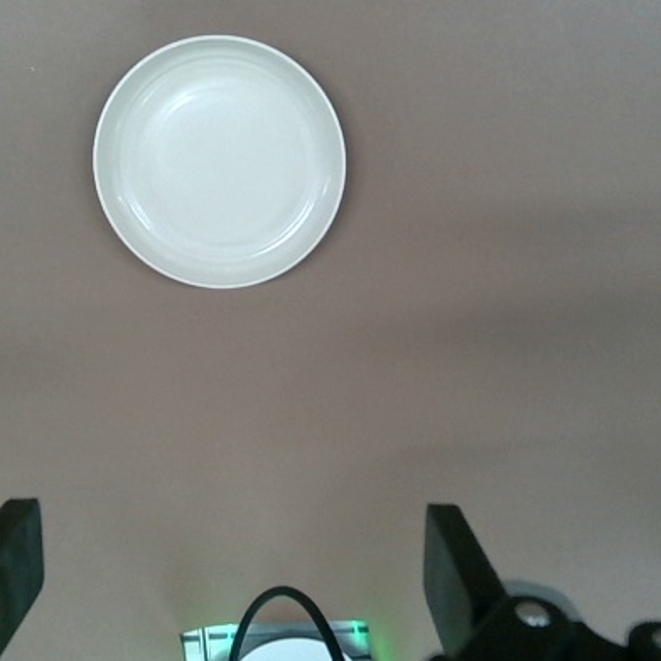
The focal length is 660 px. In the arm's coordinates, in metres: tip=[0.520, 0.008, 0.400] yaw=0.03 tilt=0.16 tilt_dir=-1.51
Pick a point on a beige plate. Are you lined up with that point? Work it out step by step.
Beige plate: pixel (220, 162)
Going straight down, the gripper lands at: (262, 223)
Offset right in the picture ≈ -0.035 m
Offset up in the picture ≈ 0.050 m
Picture right, in the arm's axes = (cos(yaw), sin(yaw)) = (cos(0.03), sin(0.03)) = (1.000, 0.030)
Picture up, in the arm's axes = (-sin(yaw), cos(yaw)) = (-0.030, 1.000)
Move = offset right × picture right + offset up × picture up = -0.035 × (1.000, 0.030) + 0.050 × (-0.030, 1.000) = (-0.037, 0.049) m
New position = tip + move = (0.520, 0.008) + (-0.037, 0.049) = (0.483, 0.057) m
Distance to move = √((-0.037)² + 0.049²) = 0.061 m
Lined up (within 0.02 m)? 0.061 ≥ 0.02, so no
